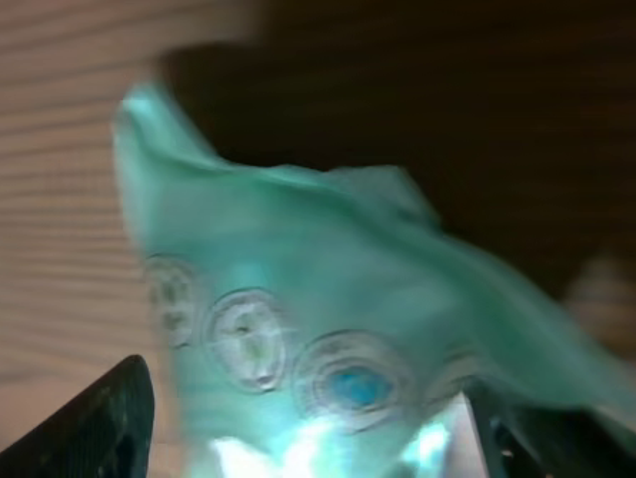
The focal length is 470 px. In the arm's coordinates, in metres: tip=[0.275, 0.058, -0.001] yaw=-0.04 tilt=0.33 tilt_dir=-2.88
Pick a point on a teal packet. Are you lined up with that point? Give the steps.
Teal packet: at (320, 306)
Going straight down, the gripper lands at: (300, 388)
Error right in the picture ~ 0.004 m
Error up in the picture ~ 0.024 m
Picture right, in the arm's axes = (cos(yaw), sin(yaw)) = (cos(-0.04), sin(-0.04)) = (0.999, -0.040)
Picture up, in the arm's axes = (-sin(yaw), cos(yaw)) = (0.040, 0.999)
Move = error right * picture right + error up * picture up = 0.004 * (0.999, -0.040) + 0.024 * (0.040, 0.999) = (0.005, 0.024) m
Target = tip + move = (0.275, 0.058) + (0.005, 0.024) = (0.280, 0.082) m
Length of the move = sqrt(0.005**2 + 0.024**2) = 0.025 m
Lined up (within 0.02 m)? 0.025 >= 0.02, so no
